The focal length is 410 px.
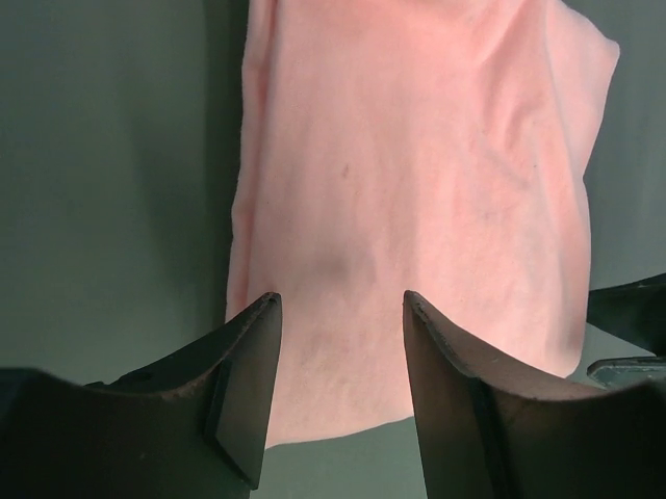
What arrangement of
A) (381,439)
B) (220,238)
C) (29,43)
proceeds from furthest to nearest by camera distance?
(381,439) → (220,238) → (29,43)

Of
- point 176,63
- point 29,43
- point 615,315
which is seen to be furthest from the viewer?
point 615,315

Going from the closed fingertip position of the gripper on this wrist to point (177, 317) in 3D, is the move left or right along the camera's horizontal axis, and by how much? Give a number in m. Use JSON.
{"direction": "left", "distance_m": 0.064}

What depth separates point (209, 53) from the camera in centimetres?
14.7

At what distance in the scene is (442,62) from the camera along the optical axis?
0.173 metres

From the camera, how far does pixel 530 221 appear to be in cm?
21.0

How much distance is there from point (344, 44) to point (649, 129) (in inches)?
14.12

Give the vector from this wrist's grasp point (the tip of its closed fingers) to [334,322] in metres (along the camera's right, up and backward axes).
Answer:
(-0.002, -0.010, -0.016)

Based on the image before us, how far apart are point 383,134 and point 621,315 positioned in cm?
22.7

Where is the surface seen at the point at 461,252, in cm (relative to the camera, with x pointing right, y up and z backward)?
(5.8, -0.1, -19.1)

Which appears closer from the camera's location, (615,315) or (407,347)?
(407,347)

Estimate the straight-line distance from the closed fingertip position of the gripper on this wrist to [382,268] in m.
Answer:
0.030

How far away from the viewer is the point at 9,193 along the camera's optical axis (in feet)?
0.404

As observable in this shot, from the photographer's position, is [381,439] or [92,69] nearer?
[92,69]

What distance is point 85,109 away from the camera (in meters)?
0.130

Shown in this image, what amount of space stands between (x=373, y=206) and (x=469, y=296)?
75 mm

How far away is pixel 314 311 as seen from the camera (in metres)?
0.161

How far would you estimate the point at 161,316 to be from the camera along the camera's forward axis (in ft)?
0.511

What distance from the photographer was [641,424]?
1.38 inches

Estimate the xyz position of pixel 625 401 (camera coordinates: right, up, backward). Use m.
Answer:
(0.027, -0.014, -0.037)

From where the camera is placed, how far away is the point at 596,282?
0.363 meters

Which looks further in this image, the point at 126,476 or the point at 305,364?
the point at 305,364

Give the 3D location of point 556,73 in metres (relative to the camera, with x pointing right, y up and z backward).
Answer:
(0.115, 0.094, -0.213)

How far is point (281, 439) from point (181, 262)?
0.082m

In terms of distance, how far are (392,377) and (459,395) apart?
0.114 metres

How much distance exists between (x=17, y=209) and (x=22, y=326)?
0.126ft

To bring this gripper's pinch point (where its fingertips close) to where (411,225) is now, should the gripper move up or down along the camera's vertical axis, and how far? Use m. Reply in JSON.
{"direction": "up", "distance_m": 0.030}
